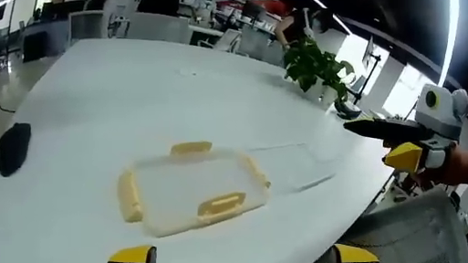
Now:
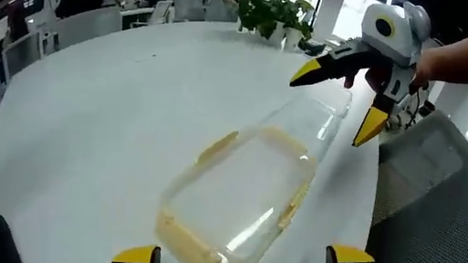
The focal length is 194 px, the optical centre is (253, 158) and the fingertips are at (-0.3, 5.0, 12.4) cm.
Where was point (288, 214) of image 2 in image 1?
[212, 214]
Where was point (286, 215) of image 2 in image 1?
[208, 214]
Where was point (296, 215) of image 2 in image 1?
[223, 222]
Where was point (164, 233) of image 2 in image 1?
[122, 180]
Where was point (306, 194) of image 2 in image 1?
[241, 209]
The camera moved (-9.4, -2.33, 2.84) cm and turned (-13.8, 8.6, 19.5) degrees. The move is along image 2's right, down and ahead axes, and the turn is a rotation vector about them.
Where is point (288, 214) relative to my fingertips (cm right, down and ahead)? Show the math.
Match in image 1: (212, 214)
Lens distortion: small
Corrected for the turn = (212, 214) rotated by (13.8, -8.6, -19.5) degrees = (197, 183)
Disparity in x = 197 - 288 = -91 px
Pixels from centre = 197 - 253 = -56 px
Depth = (focal length × move right - pixels from centre × move ahead) / disparity = (194 × (-9.4) - (-56) × 2.84) / (-91) = (-1823.6 - (-159.04)) / (-91) = -1664.56 / (-91) = 18.3 cm
Right of the camera ≈ 3.4 cm
Down from the camera ≈ 5.4 cm
Offset = (right, down, depth) - fingertips = (3.4, 5.4, 18.3) - (-0.3, 5.0, 12.4) = (3.7, 0.4, 5.9) cm
Would the fingertips close on that exact spot? no
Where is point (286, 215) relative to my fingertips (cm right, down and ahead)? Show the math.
Match in image 1: (208, 214)
Lens distortion: small
Corrected for the turn = (208, 214) rotated by (13.8, -8.6, -19.5) degrees = (193, 184)
Disparity in x = 193 - 286 = -93 px
Pixels from centre = 193 - 253 = -60 px
Depth = (focal length × move right - pixels from centre × move ahead) / disparity = (194 × (-9.4) - (-60) × 2.84) / (-93) = (-1823.6 - (-170.4)) / (-93) = -1653.2 / (-93) = 17.8 cm
Right of the camera ≈ 3.1 cm
Down from the camera ≈ 5.4 cm
Offset = (right, down, depth) - fingertips = (3.1, 5.4, 17.8) - (-0.3, 5.0, 12.4) = (3.4, 0.4, 5.4) cm
Would the fingertips close on that exact spot? no
